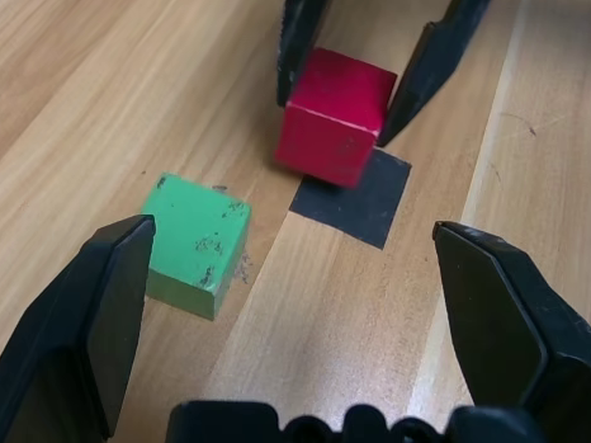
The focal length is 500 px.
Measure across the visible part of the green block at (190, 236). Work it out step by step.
Real size ~ 5.1 cm
Edges: (166, 304), (208, 188)
Size in pixels = sqrt((208 - 166)**2 + (304 - 188)**2) = 123 px
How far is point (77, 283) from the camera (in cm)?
8.7
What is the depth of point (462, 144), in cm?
26.3
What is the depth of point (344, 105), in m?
0.203
